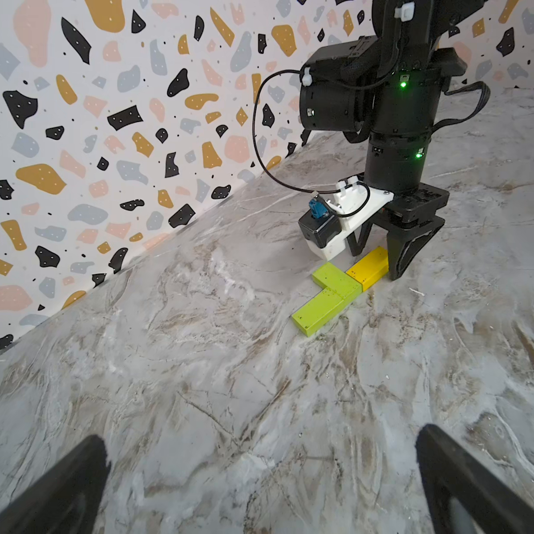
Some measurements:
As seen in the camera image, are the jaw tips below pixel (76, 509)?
No.

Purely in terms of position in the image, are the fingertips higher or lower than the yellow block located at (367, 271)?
Lower.

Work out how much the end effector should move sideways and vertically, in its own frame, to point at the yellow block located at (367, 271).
Right: 14.7 centimeters, then down: 7.6 centimeters.

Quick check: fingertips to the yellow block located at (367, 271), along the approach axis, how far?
27.7 centimeters.

